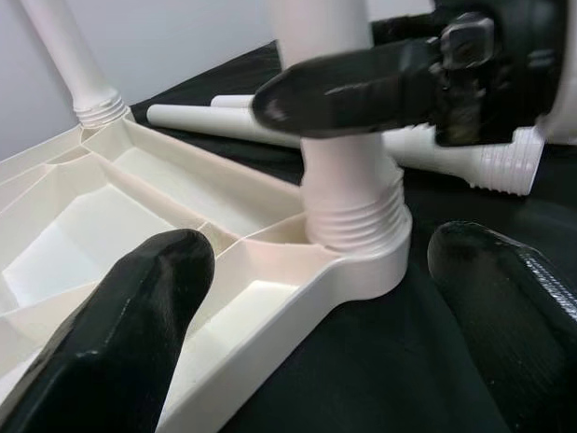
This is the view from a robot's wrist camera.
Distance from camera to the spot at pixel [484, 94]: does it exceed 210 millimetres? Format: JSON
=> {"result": false}
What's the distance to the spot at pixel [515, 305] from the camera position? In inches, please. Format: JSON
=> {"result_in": 2.6}
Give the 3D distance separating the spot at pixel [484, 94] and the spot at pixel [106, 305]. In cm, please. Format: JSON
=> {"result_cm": 11.5}
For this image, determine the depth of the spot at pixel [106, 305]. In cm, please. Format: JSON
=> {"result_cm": 6.3}
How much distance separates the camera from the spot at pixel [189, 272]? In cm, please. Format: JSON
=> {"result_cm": 8.8}
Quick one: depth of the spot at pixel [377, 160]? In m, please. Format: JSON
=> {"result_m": 0.155}
